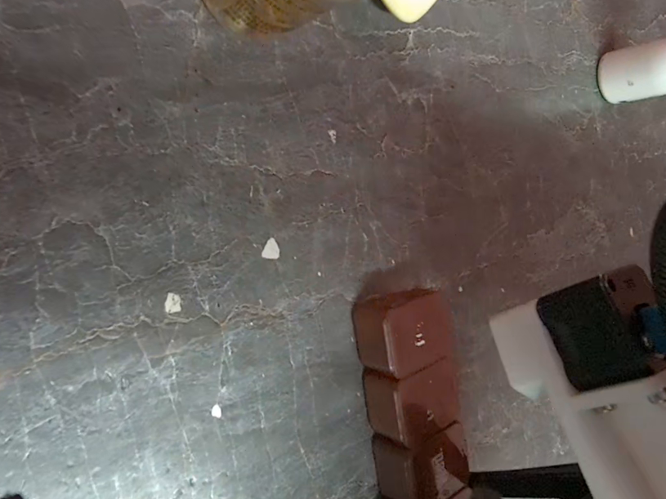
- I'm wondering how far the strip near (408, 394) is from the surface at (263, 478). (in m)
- 0.07 meters
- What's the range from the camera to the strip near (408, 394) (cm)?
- 25 centimeters
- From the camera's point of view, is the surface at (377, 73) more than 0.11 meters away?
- Yep
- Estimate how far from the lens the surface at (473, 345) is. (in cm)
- 32 centimeters
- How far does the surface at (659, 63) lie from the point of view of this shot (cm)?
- 39 centimeters
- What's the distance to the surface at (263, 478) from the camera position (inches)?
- 9 inches
